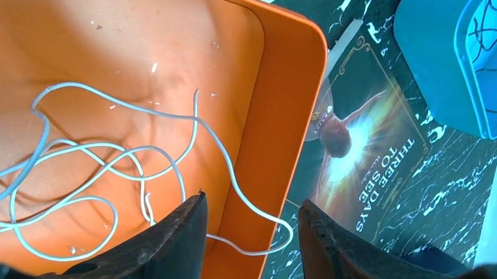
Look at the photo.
Question: Would you need to slide right to line up with the teal bin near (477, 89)?
A. No
B. Yes
Answer: B

Question: Which way, and how far, should the hand shift sideways to be centered on the book?
A. left: 103 millimeters
B. right: 103 millimeters
Answer: B

Question: Question for the scene: gripper goes 58 millimeters ahead in its facing direction — is the teal bin still beyond it?
A. Yes
B. No
Answer: A

Question: how far forward must the claw go to be level with the orange tray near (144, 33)
A. 37 millimeters
B. 79 millimeters
Answer: B

